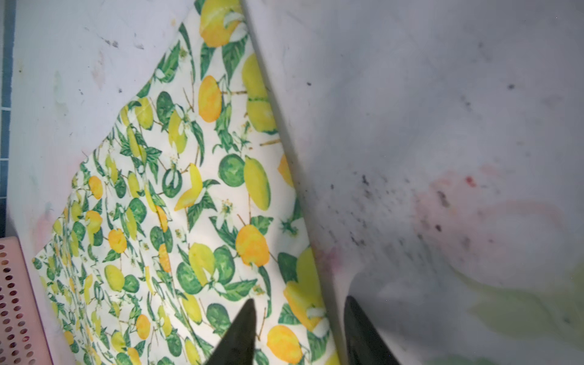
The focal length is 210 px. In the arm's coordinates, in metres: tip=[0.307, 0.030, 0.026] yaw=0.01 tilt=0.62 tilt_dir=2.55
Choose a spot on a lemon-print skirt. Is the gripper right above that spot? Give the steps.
Lemon-print skirt: at (179, 230)
Where the gripper would land: (304, 297)
Error right in the picture ≈ -0.097 m
Error up in the picture ≈ 0.018 m
Picture right, in the arm's axes = (cos(yaw), sin(yaw)) = (cos(0.01), sin(0.01)) = (1.000, 0.010)
Picture up, in the arm's axes = (-sin(yaw), cos(yaw)) = (-0.010, 1.000)
Move = error right · picture right + error up · picture up = -0.097 · (1.000, 0.010) + 0.018 · (-0.010, 1.000) = (-0.097, 0.017) m
New position = tip + move = (0.307, 0.030) + (-0.097, 0.017) = (0.210, 0.047) m
Length of the move = √((-0.097)² + 0.017²) = 0.098 m
Lined up (within 0.02 m)? 0.098 ≥ 0.02, so no
